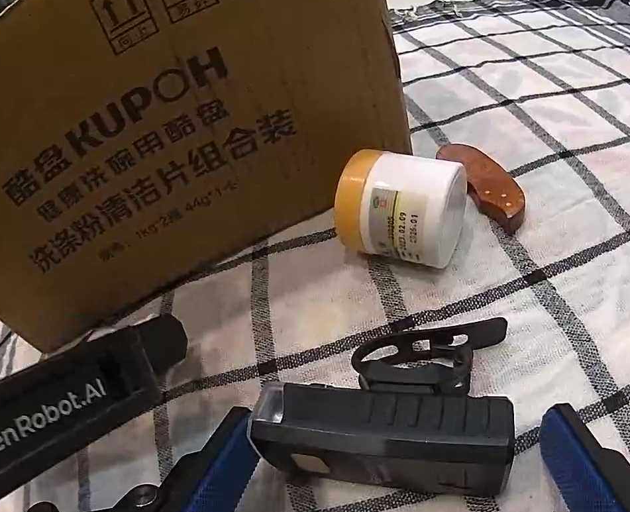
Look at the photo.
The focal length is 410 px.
Measure how far the black bike light at pixel [382, 440] and the cardboard box at pixel [160, 128] are from each other. -> approx 0.128 m
Along the viewing direction, how far away is the cardboard box at pixel [160, 128]? -> Approximately 0.140 m.
In the actual world, the yellow lid at pixel [356, 199] is how far from the spot at pixel [577, 318]? -> Somewhere around 0.088 m.
What's nearer the camera in this picture, the black bike light at pixel [382, 440] or the spot at pixel [116, 73]? -> Looks like the black bike light at pixel [382, 440].
What's the distance from my viewpoint to the yellow lid at pixel [356, 199]? -> Depth: 0.139 m.
